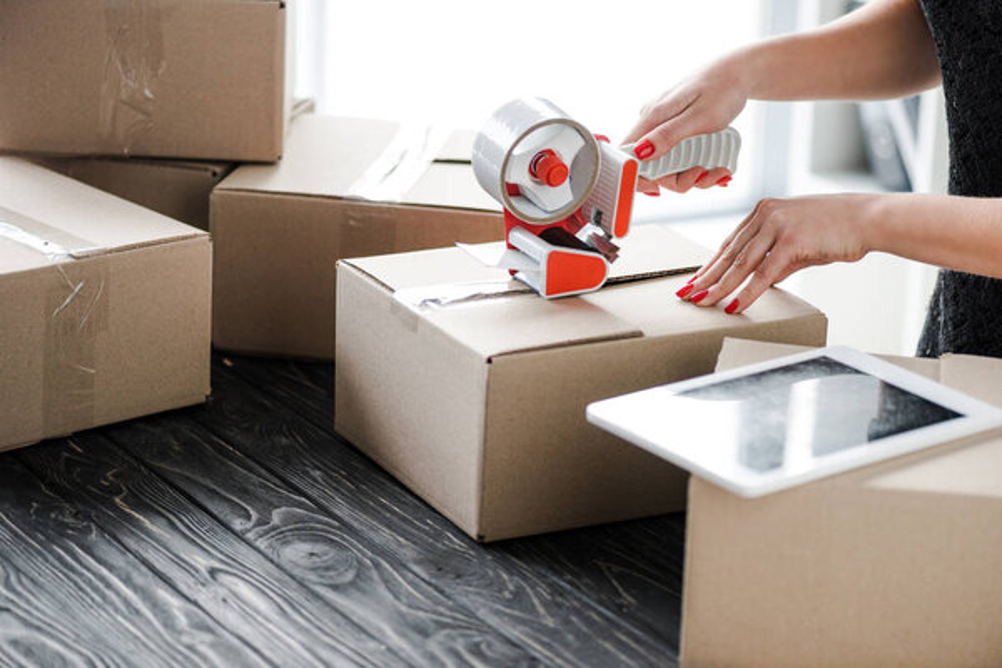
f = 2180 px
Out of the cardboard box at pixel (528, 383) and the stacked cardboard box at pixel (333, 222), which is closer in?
The cardboard box.
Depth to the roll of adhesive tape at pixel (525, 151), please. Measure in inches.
67.7 inches.
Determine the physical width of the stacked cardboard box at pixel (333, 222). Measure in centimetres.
28.4 centimetres.
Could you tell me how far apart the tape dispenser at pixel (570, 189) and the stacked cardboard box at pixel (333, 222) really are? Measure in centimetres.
34.9 centimetres.
